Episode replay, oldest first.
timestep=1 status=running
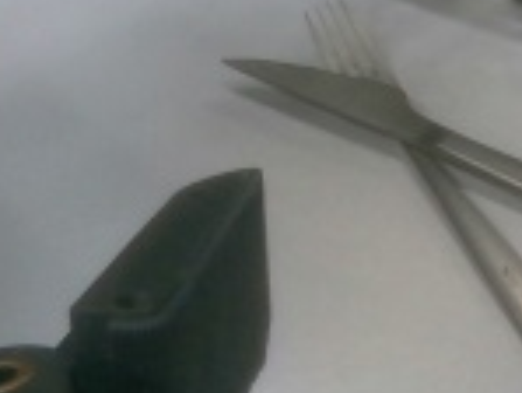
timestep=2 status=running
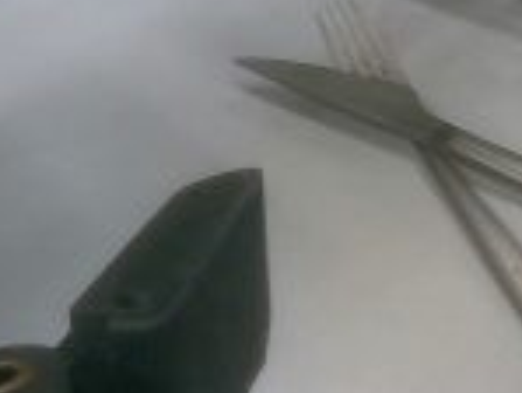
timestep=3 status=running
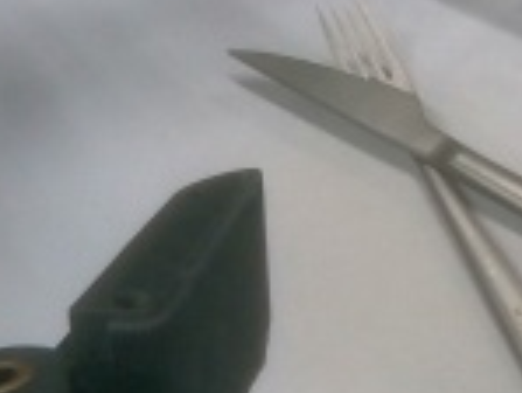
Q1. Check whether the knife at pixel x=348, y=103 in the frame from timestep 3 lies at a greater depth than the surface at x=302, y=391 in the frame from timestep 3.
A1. yes

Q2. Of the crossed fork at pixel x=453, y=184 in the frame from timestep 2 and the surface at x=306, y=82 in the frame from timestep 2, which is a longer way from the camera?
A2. the surface at x=306, y=82 in the frame from timestep 2

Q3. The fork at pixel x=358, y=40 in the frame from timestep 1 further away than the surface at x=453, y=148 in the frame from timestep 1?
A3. yes

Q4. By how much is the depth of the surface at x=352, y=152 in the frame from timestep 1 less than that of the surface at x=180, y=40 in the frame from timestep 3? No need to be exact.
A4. 9 cm

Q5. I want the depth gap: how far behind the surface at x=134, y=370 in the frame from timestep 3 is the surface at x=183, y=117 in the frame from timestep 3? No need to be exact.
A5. 26 cm

